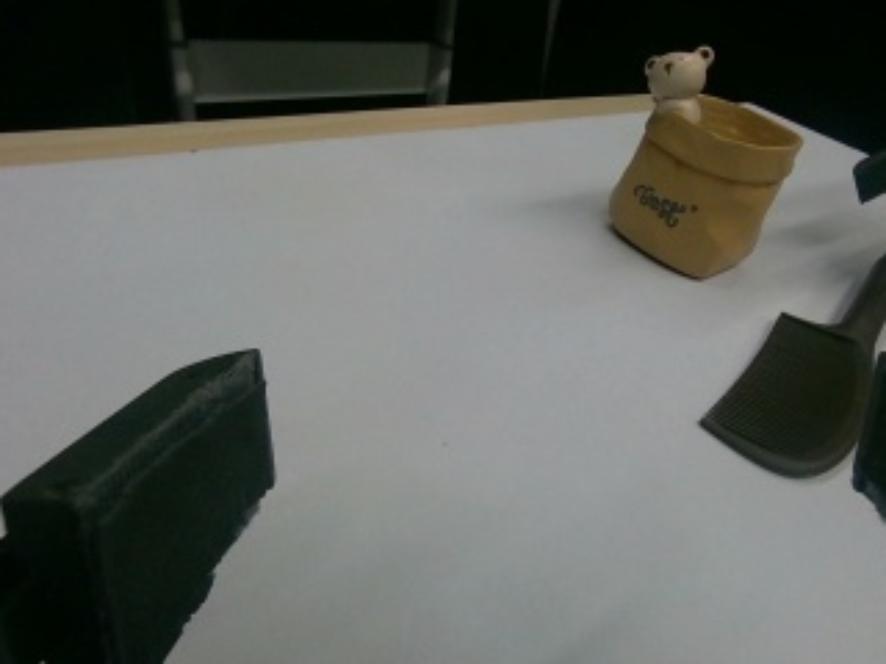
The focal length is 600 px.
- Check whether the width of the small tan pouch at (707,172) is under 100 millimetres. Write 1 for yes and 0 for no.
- 1
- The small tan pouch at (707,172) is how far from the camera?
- Approximately 296 millimetres
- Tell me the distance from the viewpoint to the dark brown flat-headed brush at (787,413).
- Approximately 244 millimetres
